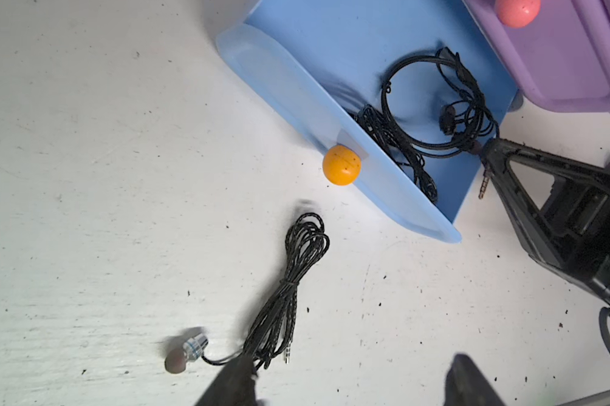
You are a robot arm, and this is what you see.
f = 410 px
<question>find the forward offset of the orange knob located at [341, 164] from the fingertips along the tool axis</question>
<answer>~140 millimeters</answer>
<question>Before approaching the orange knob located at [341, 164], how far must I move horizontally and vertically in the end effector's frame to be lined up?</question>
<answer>left: 7 millimeters; down: 27 millimeters</answer>
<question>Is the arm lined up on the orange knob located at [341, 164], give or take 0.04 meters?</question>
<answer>yes</answer>
